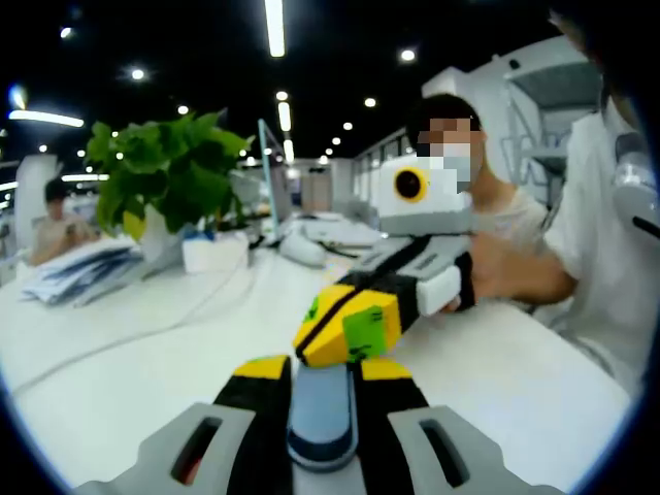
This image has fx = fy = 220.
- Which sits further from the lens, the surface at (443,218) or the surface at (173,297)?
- the surface at (173,297)
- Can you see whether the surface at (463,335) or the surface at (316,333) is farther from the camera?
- the surface at (463,335)
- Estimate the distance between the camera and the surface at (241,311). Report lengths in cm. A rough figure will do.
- approximately 19 centimetres
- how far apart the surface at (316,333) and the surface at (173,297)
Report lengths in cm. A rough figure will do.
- approximately 20 centimetres
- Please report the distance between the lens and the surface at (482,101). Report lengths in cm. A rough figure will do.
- approximately 150 centimetres
